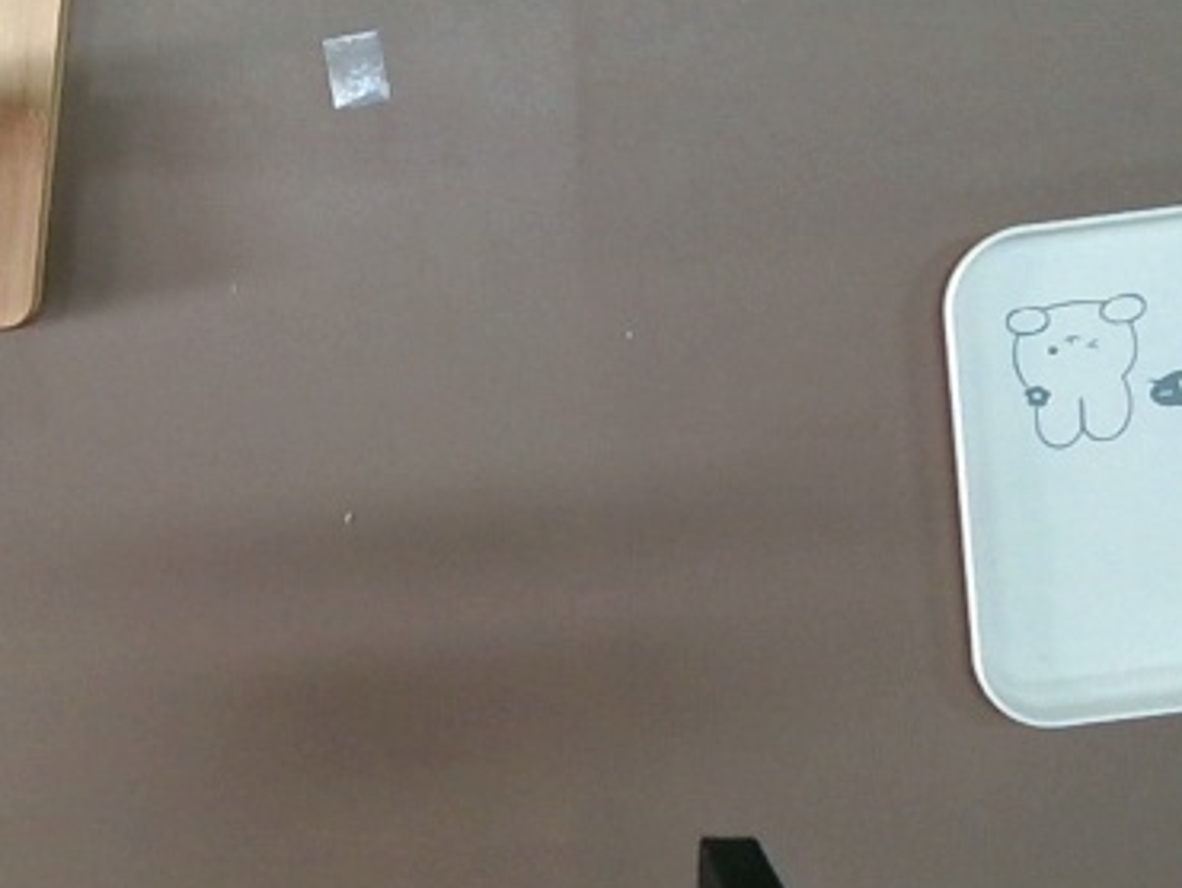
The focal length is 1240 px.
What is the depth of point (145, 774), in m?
0.556
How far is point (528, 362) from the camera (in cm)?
53.4
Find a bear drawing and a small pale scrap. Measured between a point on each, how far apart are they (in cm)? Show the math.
Bear drawing: pixel (1071, 349), depth ≈ 52.8 cm
Small pale scrap: pixel (356, 62), depth ≈ 52.2 cm
Offset in the image plane ≈ 32.9 cm
Depth offset = 52.8 − 52.2 = 0.6 cm
Total distance = √(offset in the image plane² + depth offset²) = √(32.9² + 0.6²) = 32.9 cm
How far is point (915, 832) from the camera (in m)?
0.552
